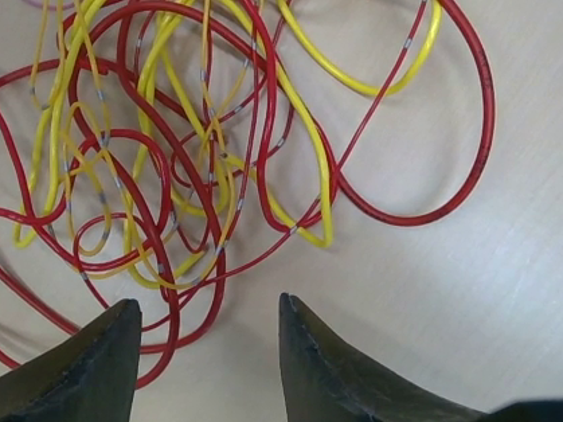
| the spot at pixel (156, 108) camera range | 19.2 cm |
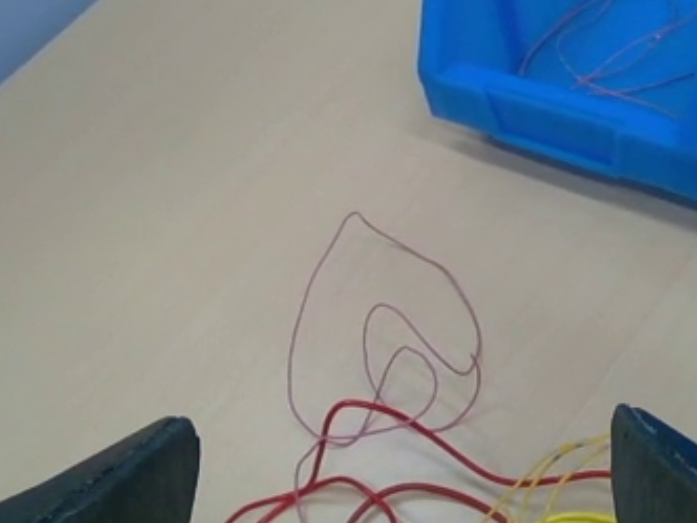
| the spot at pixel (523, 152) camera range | 44.4 cm |
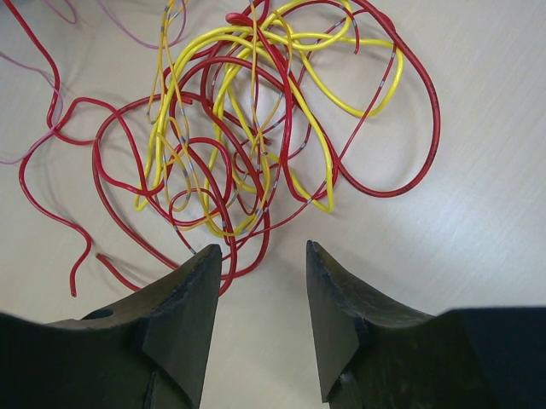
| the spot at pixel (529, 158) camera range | 17.2 cm |
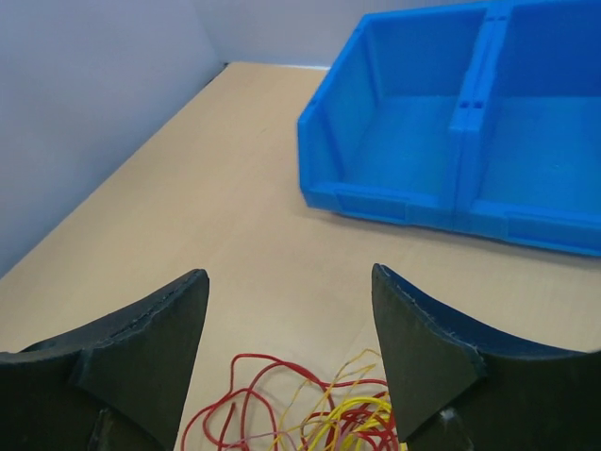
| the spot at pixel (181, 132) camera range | 64.0 cm |
